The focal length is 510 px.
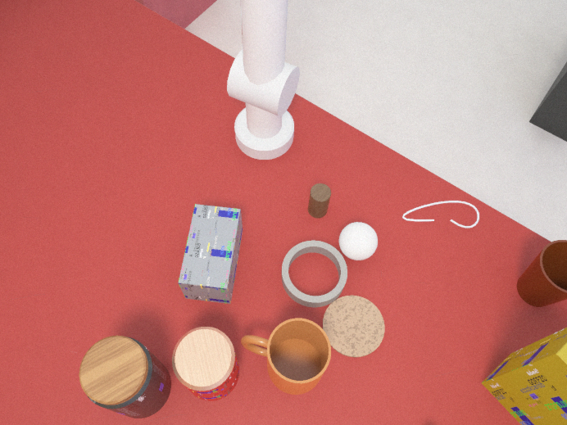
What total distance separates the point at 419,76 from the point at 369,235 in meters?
1.31

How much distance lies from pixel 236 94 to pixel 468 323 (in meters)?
0.47

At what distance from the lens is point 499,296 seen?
75.2cm

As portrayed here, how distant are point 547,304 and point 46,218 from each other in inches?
29.77

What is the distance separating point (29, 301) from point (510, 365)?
2.170 feet

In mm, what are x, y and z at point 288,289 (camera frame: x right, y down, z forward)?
(7, 110, 723)

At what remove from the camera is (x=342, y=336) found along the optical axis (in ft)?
2.35

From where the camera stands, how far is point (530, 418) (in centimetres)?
64.2

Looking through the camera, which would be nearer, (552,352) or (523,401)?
(552,352)

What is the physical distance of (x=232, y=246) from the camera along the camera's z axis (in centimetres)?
69.9

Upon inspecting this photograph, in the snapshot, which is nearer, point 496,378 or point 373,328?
point 496,378

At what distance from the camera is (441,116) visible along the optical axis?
1.79 metres

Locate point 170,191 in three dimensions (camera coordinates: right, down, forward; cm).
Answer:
(-18.4, -3.4, 81.6)

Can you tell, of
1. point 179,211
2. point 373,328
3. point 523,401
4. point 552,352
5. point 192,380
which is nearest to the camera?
point 552,352

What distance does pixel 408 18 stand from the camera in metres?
2.00

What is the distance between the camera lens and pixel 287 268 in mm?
737

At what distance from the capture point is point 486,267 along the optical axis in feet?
2.53

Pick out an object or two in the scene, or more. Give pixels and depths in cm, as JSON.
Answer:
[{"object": "cylinder", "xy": [319, 200], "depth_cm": 75.0}, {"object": "jar", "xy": [124, 377], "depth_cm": 54.3}, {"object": "mug", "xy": [293, 354], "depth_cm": 70.2}]
